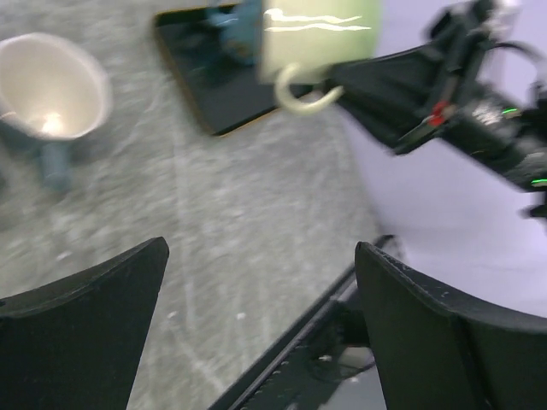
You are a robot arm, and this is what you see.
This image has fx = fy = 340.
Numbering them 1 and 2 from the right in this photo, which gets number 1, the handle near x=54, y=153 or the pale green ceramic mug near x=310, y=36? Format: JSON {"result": "the pale green ceramic mug"}
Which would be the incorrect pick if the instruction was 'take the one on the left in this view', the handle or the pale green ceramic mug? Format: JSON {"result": "the pale green ceramic mug"}
